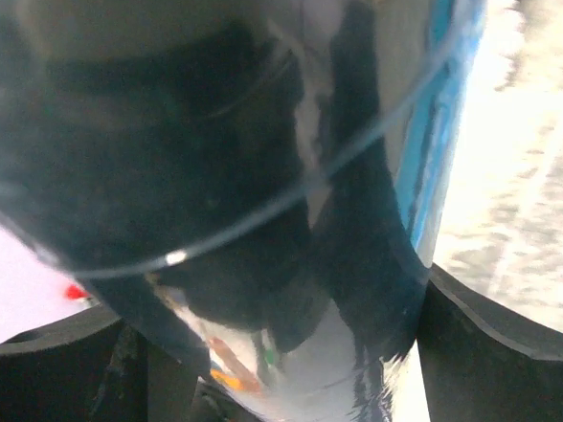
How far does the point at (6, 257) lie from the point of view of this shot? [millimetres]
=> 680
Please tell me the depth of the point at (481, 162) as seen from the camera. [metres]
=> 0.297
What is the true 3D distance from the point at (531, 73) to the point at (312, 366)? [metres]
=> 0.268
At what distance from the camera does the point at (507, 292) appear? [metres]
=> 0.301
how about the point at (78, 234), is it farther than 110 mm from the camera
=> no
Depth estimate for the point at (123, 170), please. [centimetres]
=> 5.7
